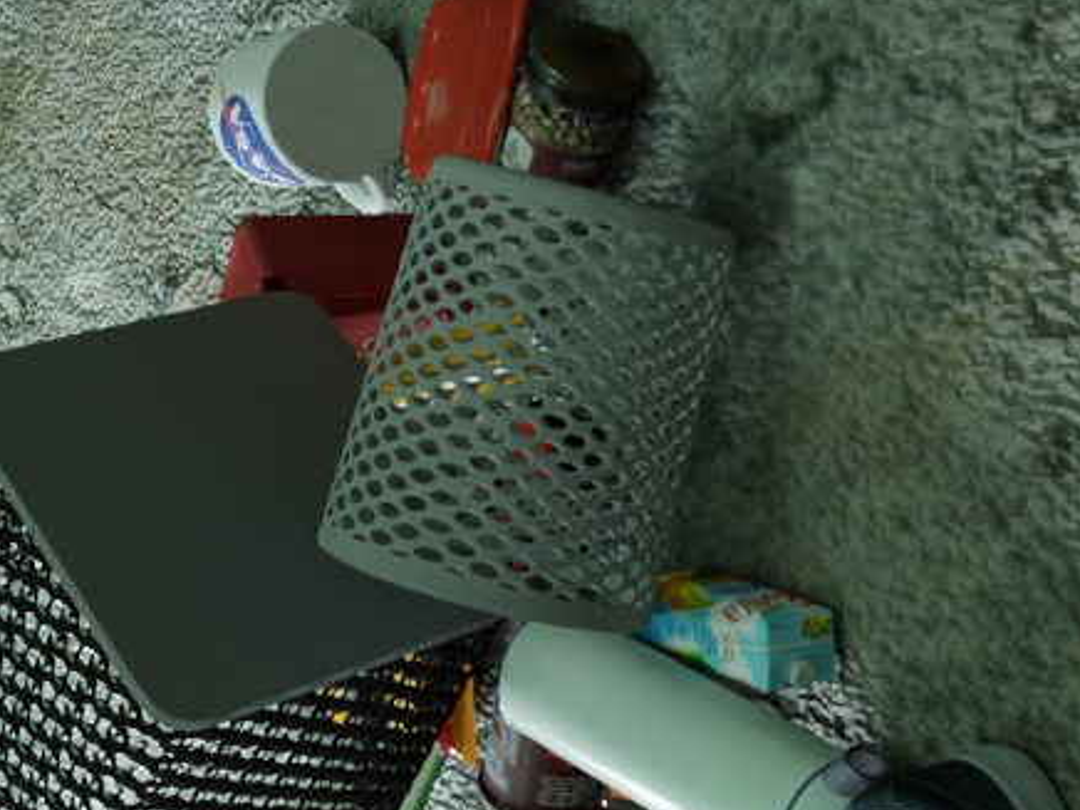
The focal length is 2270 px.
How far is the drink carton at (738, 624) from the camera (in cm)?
104.1
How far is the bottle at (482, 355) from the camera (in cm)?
121.5
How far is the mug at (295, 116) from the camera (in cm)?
134.5
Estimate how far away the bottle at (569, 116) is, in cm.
110.9
